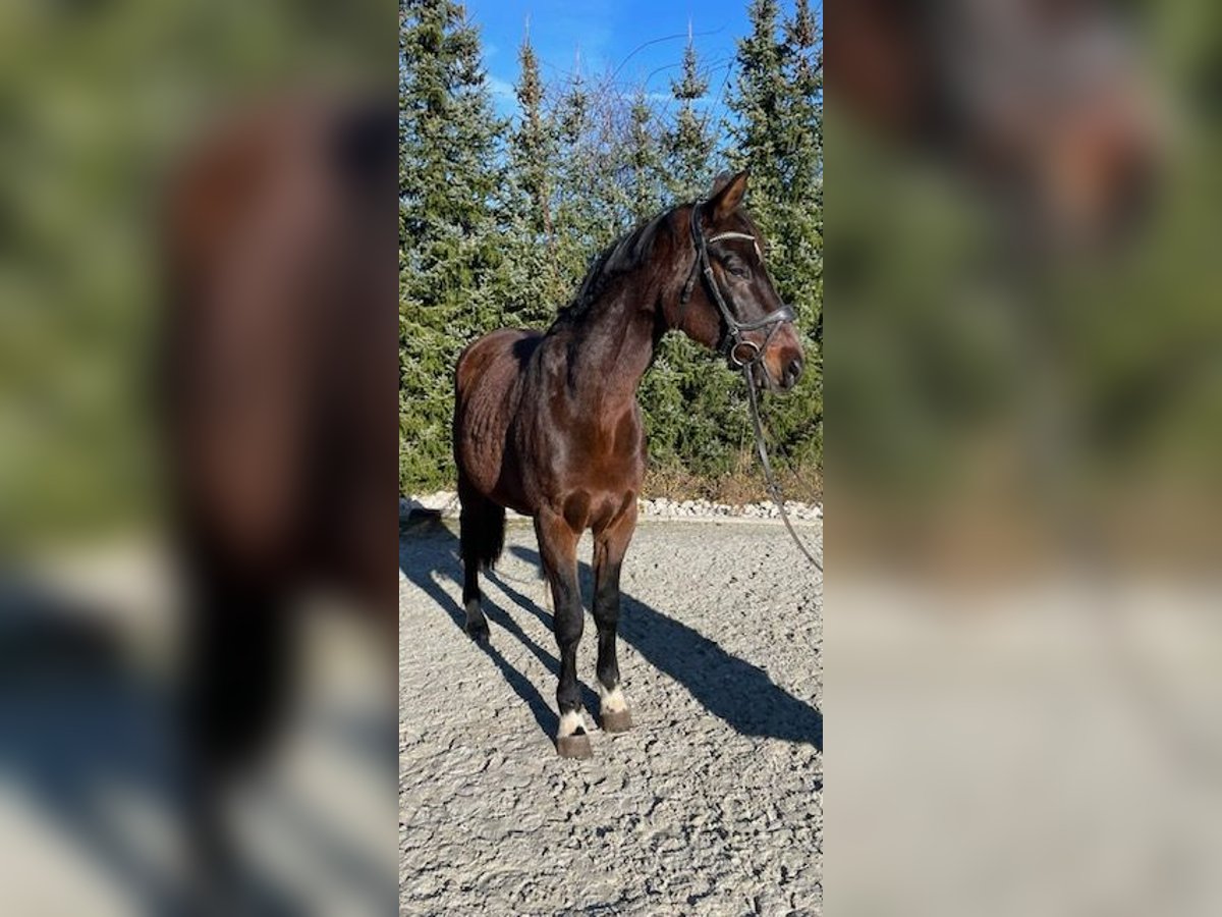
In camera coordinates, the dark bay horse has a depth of 312cm.
